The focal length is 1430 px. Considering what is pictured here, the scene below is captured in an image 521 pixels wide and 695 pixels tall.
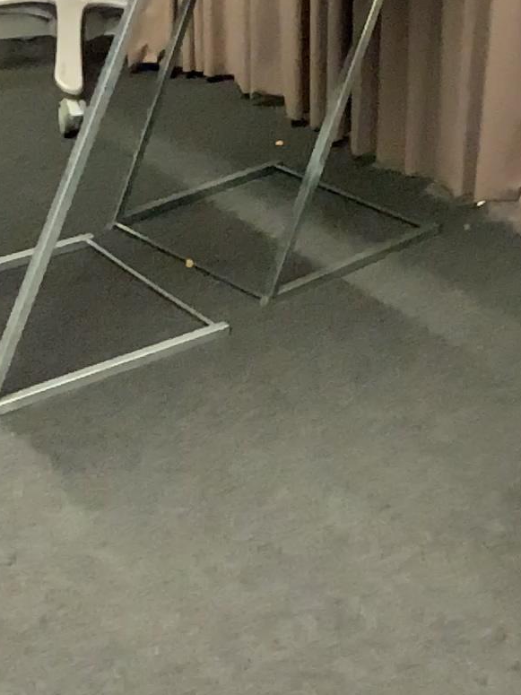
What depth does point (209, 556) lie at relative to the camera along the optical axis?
2400 mm

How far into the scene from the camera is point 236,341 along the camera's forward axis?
3.03 m

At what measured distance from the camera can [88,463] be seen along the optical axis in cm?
264

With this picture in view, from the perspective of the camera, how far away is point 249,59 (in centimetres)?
423

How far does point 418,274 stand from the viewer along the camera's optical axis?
3.32 m

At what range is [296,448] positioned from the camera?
8.79ft

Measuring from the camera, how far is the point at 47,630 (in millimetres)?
2236

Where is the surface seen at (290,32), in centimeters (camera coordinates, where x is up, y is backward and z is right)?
(91, -408, 9)

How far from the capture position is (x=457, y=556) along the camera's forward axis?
2.39 metres

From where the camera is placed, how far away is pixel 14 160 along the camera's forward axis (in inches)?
154
